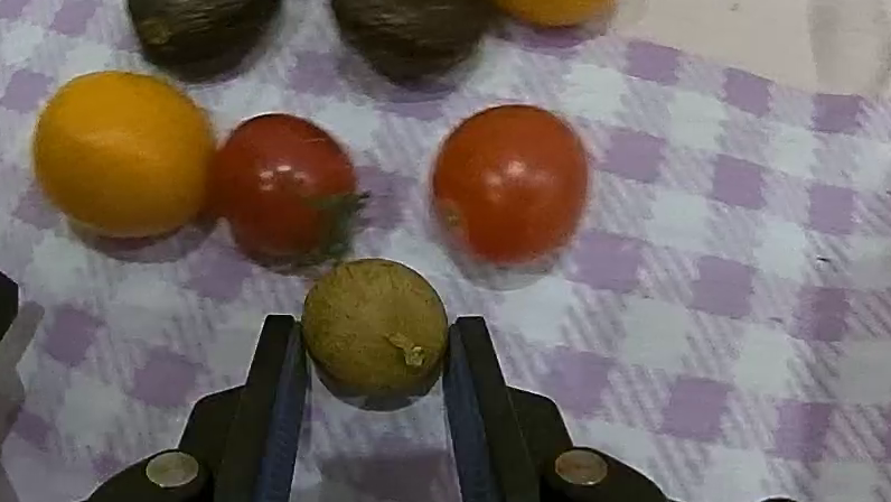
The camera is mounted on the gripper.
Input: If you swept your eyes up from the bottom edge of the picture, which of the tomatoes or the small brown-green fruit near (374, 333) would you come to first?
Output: The small brown-green fruit.
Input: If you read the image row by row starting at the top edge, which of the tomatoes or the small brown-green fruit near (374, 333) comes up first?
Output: The tomatoes.
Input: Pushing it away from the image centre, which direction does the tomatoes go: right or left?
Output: Left.
